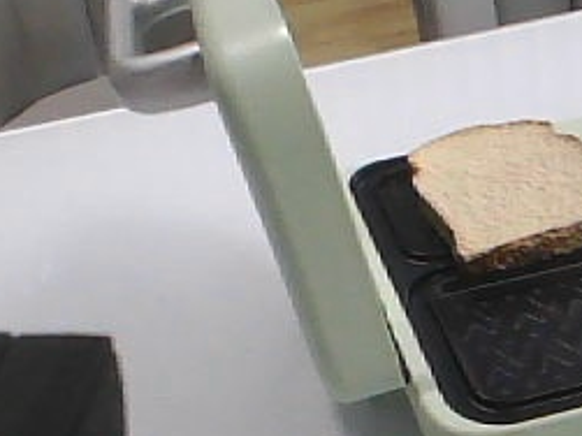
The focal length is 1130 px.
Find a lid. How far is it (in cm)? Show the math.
Pixel: (251, 63)
Endpoints: (242, 164), (323, 134)
Apparent size = sqrt((323 - 242)^2 + (164 - 134)^2) = 86 px
Physical size ≈ 2.9 cm
Depth = focal length * physical size / apparent size = 1130 * 2.9 / 86 = 38.1 cm
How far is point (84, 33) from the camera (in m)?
1.761
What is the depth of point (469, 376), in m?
0.493
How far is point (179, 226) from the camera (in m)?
0.760
